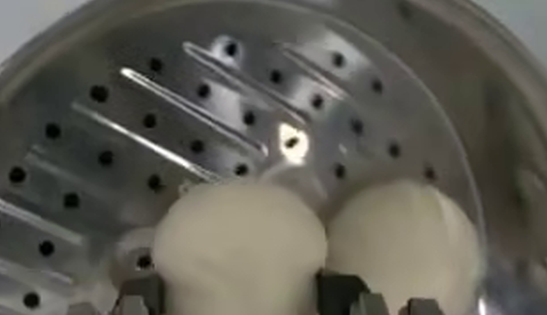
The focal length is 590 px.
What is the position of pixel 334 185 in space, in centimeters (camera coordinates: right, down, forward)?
(2.9, 1.4, 29.6)

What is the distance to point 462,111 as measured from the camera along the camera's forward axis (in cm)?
29.3

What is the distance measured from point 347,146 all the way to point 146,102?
0.10m

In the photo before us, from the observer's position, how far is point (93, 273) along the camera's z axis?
0.828 ft

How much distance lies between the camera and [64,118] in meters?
0.24

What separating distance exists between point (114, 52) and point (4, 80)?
0.08 metres

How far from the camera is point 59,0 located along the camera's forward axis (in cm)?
37.1

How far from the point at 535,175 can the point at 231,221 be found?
5.70 inches

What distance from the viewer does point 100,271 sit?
25.4 centimetres

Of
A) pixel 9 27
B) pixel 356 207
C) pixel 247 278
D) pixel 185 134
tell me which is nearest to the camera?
pixel 247 278

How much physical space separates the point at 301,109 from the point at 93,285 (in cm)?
12.6

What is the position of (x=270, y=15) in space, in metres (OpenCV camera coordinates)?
(-0.002, -0.065, 0.269)

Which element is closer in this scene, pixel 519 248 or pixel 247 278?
pixel 247 278

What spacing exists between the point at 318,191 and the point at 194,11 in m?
0.11

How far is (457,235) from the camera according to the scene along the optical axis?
11.41 inches

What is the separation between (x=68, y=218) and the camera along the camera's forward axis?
245 millimetres

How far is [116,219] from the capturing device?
0.25 metres

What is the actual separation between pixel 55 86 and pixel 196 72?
0.06 m

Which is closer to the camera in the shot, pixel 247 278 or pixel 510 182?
pixel 247 278

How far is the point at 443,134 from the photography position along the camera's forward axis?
12.09 inches

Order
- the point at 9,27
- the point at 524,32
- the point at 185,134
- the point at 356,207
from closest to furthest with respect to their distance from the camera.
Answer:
1. the point at 185,134
2. the point at 356,207
3. the point at 9,27
4. the point at 524,32

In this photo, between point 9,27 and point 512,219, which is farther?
point 9,27

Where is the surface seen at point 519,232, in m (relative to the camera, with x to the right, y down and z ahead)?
(0.121, 0.037, 0.302)
